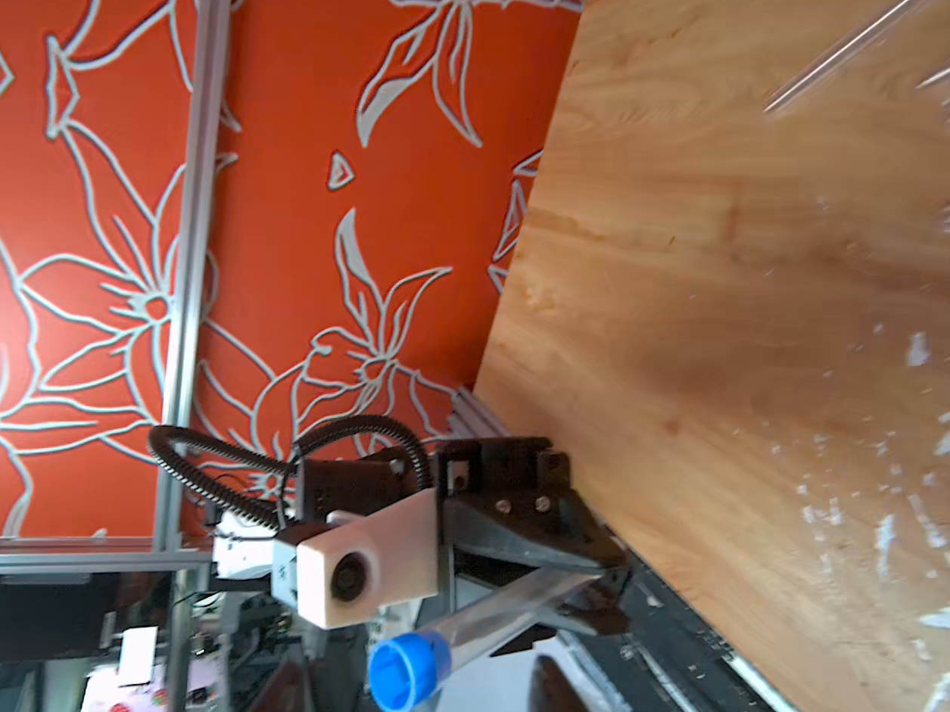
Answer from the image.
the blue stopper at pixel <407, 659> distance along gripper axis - 3 cm
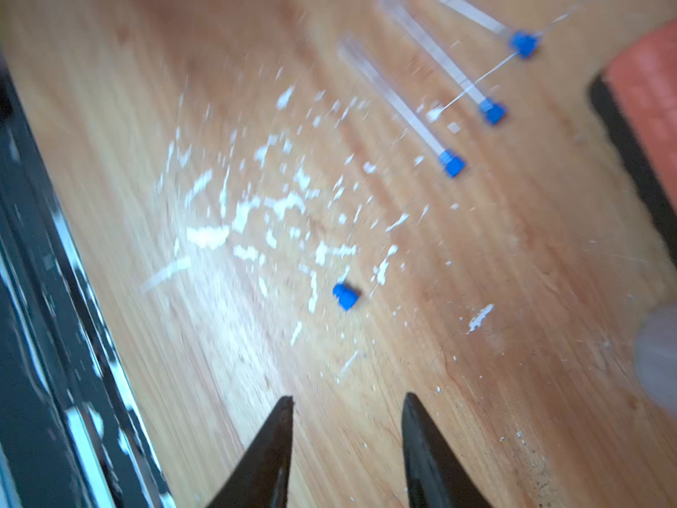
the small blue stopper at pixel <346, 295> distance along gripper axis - 14 cm
